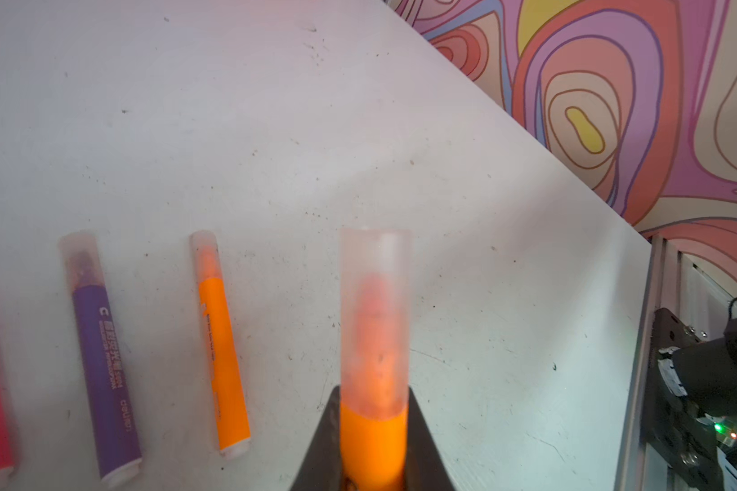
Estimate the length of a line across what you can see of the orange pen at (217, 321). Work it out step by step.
True span: about 14.1 cm
Edges: (205, 230), (237, 456)
Span in the image = sqrt((237 - 205)^2 + (456 - 230)^2) = 228 px
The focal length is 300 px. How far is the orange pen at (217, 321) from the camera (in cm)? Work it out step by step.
Distance = focal length * true span / span in the image = 300 * 14.1 / 228 = 18.6 cm
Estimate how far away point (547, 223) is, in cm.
40.7
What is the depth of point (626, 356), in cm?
32.3
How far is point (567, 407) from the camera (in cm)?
26.0
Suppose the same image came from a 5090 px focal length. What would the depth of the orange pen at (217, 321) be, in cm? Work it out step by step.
Distance = focal length * true span / span in the image = 5090 * 14.1 / 228 = 314.8 cm
